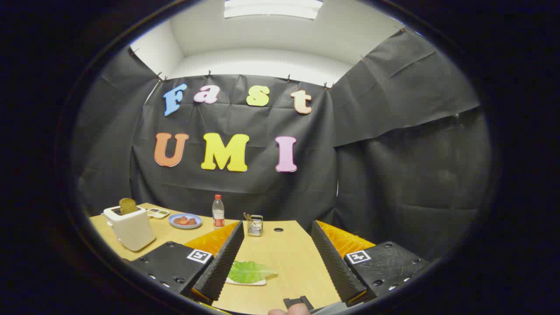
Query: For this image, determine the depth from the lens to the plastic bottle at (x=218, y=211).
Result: approx. 606mm
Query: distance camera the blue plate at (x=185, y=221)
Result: approx. 560mm
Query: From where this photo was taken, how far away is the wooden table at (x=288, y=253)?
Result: approx. 437mm
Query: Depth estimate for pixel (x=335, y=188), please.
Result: approx. 1079mm
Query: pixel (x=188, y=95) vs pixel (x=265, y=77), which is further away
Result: pixel (x=265, y=77)
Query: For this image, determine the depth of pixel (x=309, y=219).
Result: approx. 1037mm
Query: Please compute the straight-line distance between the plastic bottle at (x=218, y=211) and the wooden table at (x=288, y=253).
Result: approx. 410mm
